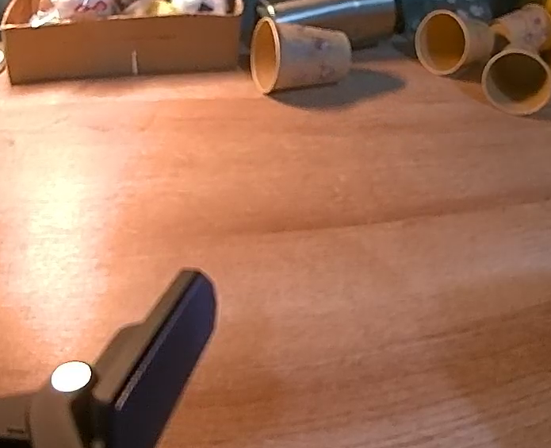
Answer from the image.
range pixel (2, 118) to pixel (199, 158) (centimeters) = 20.8
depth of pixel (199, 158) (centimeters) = 38.2
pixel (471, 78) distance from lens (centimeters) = 51.5
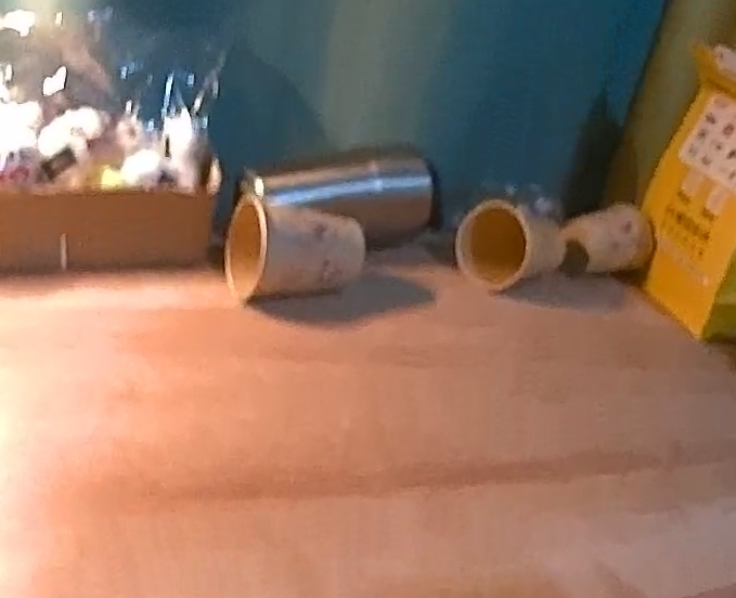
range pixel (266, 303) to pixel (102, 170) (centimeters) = 15.8
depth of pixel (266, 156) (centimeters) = 61.5
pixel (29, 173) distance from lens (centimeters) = 41.5
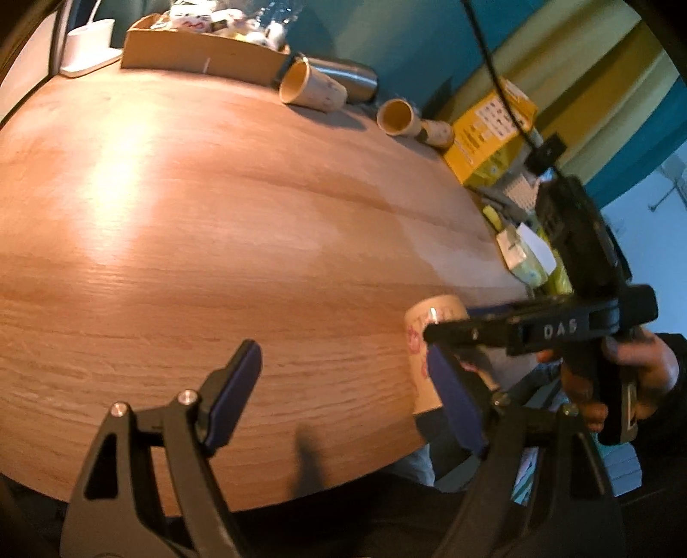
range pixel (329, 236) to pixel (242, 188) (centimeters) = 8.7
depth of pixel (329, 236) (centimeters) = 22.9
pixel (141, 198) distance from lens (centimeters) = 14.6
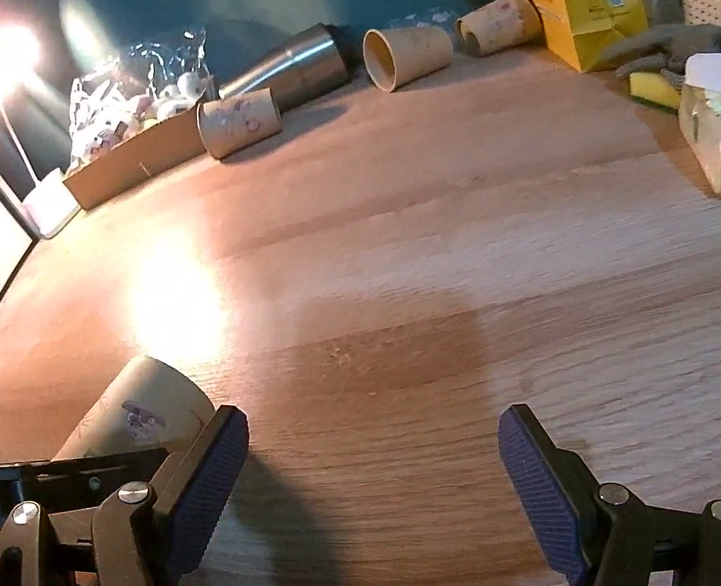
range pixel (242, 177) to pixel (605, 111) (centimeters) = 33.5
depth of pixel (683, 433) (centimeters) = 12.0
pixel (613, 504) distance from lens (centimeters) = 6.5
